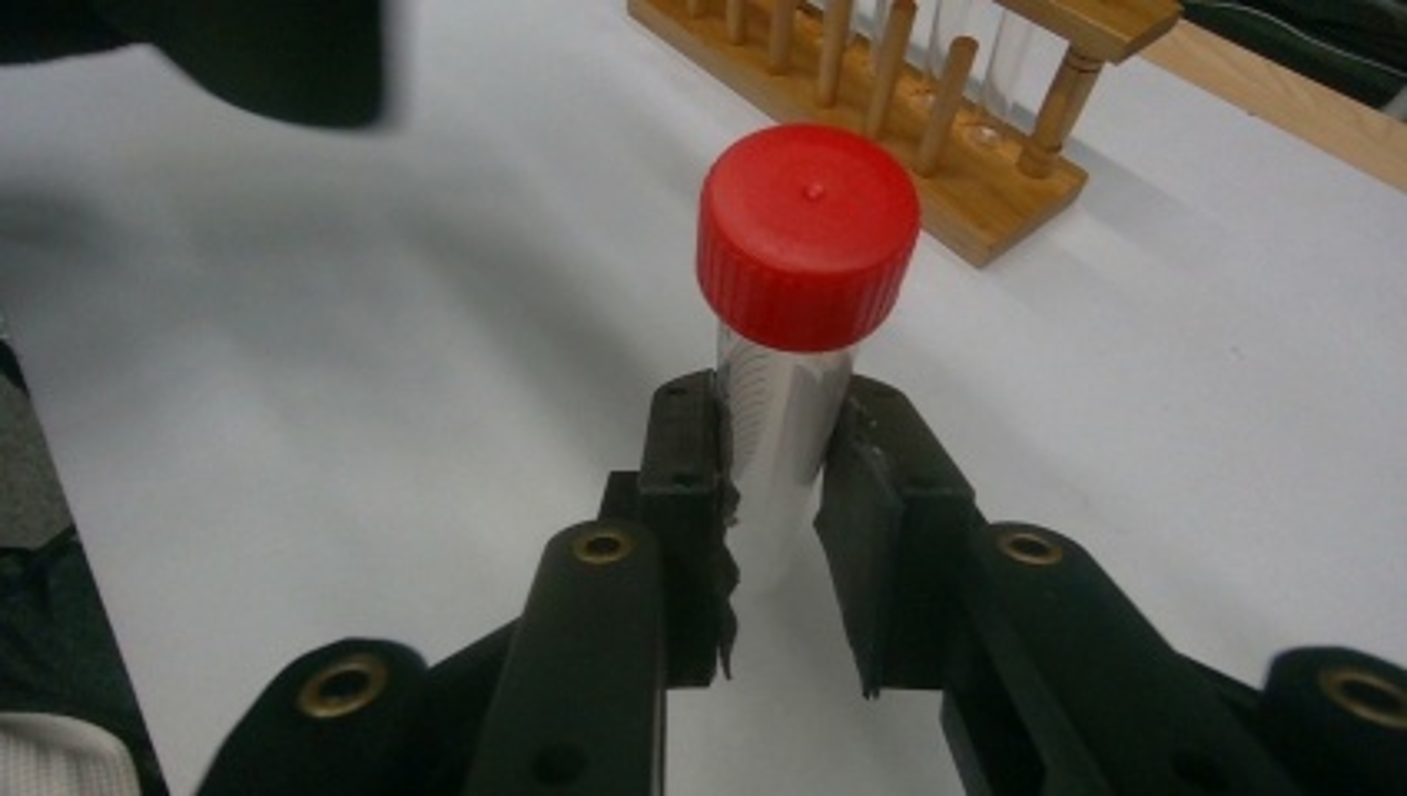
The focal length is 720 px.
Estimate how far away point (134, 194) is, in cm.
30.3
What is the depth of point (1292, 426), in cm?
25.2
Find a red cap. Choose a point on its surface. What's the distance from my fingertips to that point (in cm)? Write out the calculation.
Where the fingertips would meet: at (759, 439), depth ≈ 11.2 cm
Red cap: at (808, 203), depth ≈ 5.9 cm
Forward = object depth - fingertip depth = 5.9 - 11.2 = -5.3 cm
Right of the fingertips ≈ 0.0 cm
Down from the fingertips ≈ -2.2 cm
Distance = √(forward² + right² + down²) = √((-5.3)² + 0.0² + (-2.2)²) = 5.7 cm
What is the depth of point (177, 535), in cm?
22.0
